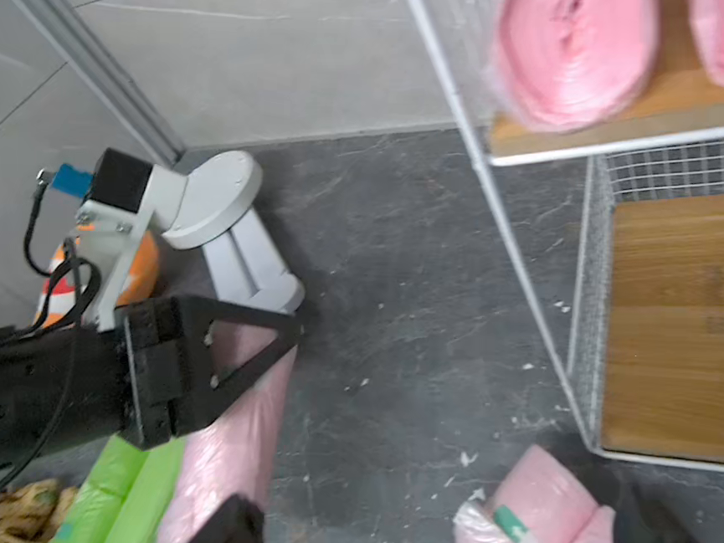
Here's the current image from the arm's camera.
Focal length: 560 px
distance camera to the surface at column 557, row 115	17 centimetres
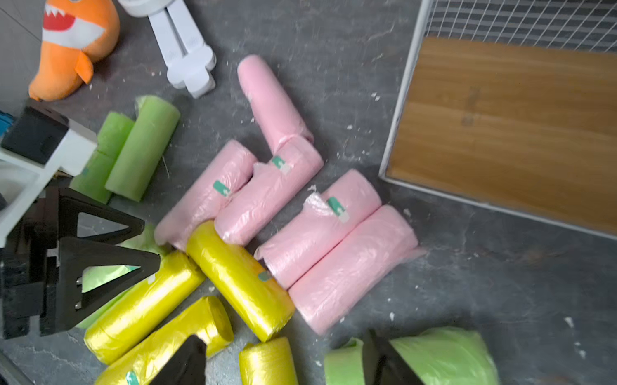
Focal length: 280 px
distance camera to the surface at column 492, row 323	27 centimetres
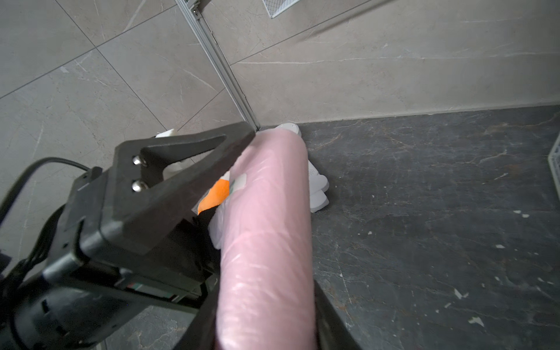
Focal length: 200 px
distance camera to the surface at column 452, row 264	24 centimetres
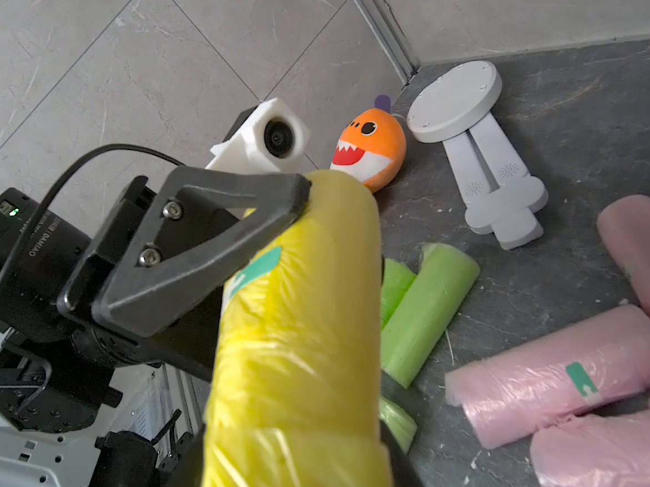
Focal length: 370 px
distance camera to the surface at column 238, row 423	7 centimetres
